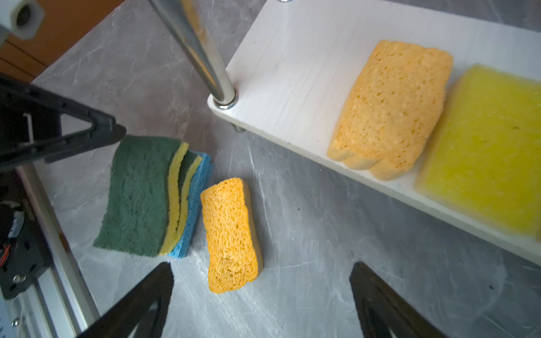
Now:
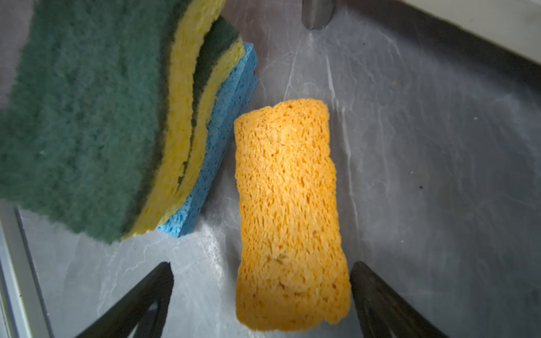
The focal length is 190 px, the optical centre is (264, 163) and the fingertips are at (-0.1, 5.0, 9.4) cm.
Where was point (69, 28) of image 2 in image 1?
[127, 176]
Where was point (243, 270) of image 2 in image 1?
[210, 266]
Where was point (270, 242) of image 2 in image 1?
[222, 250]
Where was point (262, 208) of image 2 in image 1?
[216, 235]
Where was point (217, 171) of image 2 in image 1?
[196, 219]
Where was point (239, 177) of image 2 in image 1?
[205, 221]
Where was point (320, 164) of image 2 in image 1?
[241, 209]
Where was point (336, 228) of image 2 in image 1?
[249, 237]
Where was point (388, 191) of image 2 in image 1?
[283, 214]
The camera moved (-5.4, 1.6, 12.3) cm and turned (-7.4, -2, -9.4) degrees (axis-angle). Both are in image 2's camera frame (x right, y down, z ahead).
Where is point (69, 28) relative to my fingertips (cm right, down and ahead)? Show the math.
Same point in image 1: (127, 176)
Lens distortion: small, but non-square pixels can throw off triangulation
Estimated depth ≈ 7.7 cm
Right of the camera ≈ -7.9 cm
Down from the camera ≈ -5.1 cm
From the fingertips = (right, down, depth) - fingertips = (-7.9, -5.1, 7.7) - (-0.1, 5.0, 9.4) = (-7.8, -10.1, -1.7) cm
Between the fingers? no
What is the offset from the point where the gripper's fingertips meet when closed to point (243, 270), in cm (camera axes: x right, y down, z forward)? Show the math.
Same point in image 1: (210, 266)
Lens distortion: small, but non-square pixels can throw off triangulation
Estimated depth ≈ 9.6 cm
Right of the camera ≈ -1.0 cm
Down from the camera ≈ 5.1 cm
From the fingertips = (right, down, depth) - fingertips = (-1.0, 5.1, 9.6) - (-0.1, 5.0, 9.4) = (-0.9, 0.1, 0.2) cm
Between the fingers? yes
